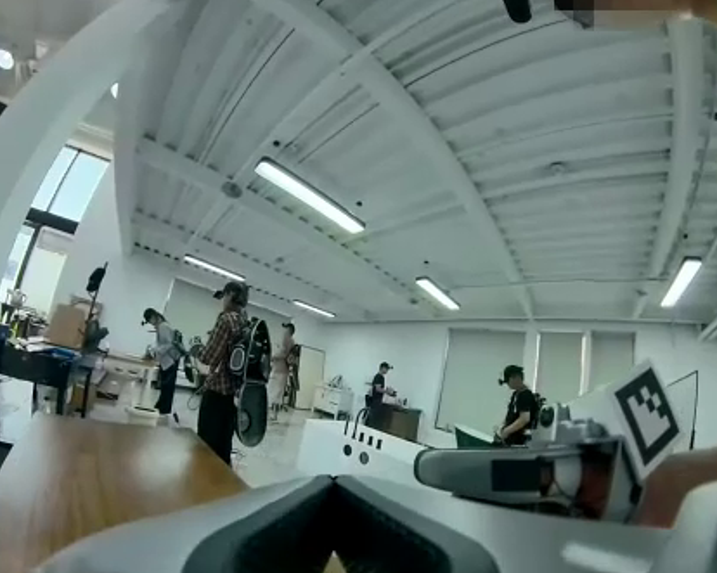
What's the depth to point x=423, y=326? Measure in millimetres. 4929 millimetres
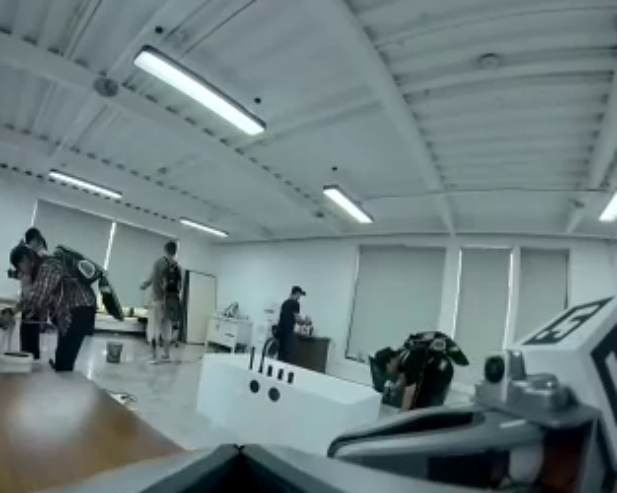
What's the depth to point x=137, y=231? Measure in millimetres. 4466 millimetres
